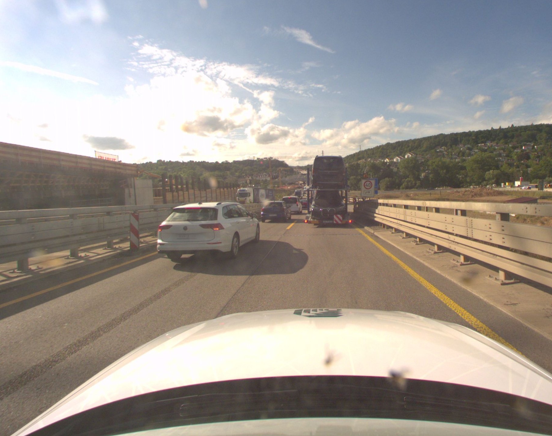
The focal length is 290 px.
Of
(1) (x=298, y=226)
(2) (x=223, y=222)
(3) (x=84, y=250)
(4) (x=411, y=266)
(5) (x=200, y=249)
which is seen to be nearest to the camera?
(4) (x=411, y=266)

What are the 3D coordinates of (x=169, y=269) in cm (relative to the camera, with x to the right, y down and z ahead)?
(-225, 109, 689)

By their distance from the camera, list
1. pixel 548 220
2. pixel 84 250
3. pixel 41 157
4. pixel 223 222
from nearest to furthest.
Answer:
pixel 223 222, pixel 84 250, pixel 41 157, pixel 548 220

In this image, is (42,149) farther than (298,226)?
Yes

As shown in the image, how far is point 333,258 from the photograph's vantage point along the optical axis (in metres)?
7.22

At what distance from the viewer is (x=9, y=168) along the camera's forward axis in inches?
1010

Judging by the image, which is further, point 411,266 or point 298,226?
point 298,226

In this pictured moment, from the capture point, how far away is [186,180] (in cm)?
5440

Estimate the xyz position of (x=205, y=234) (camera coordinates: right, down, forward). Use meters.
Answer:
(-1.50, 0.35, 6.87)

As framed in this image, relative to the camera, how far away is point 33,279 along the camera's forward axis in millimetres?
6556

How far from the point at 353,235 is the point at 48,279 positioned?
908 cm

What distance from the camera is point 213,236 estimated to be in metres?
6.92

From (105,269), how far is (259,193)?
56375mm

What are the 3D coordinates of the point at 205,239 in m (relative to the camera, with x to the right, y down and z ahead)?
(-1.50, 0.45, 6.89)

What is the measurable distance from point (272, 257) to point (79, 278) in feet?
13.1

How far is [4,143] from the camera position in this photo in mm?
23722

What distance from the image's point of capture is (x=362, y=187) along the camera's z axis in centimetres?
2621

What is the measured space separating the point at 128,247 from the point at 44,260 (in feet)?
5.89

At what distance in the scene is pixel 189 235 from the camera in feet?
22.8

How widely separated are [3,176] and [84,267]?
28339 millimetres

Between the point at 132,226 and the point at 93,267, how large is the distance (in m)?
1.82

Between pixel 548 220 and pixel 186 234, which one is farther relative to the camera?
pixel 548 220

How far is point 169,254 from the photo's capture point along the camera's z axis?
6.92 meters
